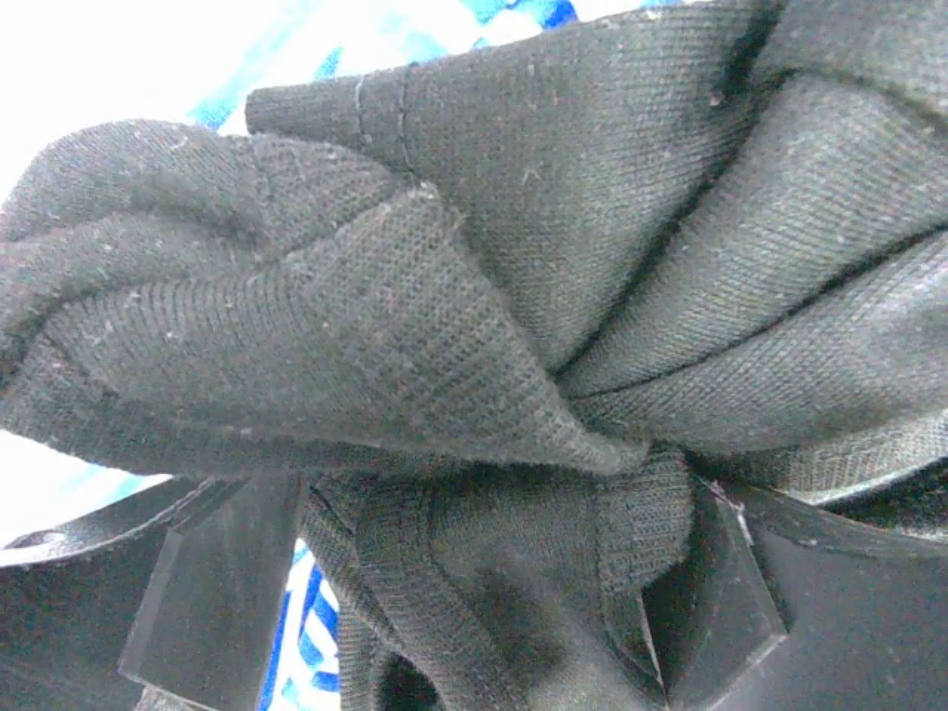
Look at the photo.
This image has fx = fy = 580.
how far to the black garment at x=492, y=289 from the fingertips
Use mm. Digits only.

74

